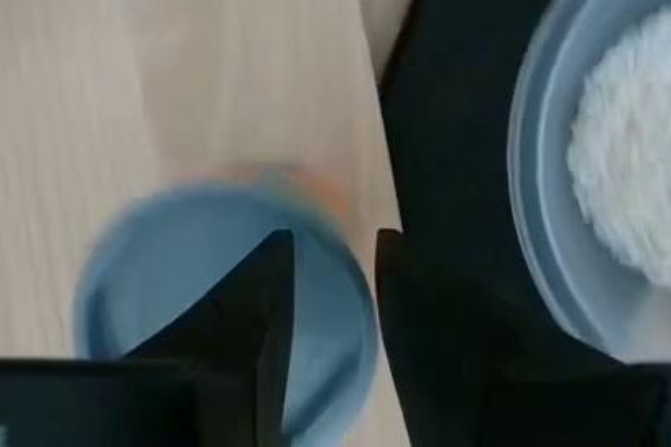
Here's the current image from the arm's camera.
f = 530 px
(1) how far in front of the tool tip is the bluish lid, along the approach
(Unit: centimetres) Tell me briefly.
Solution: Looks like 2.3 cm.
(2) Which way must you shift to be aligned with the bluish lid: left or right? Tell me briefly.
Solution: The bluish lid? left.
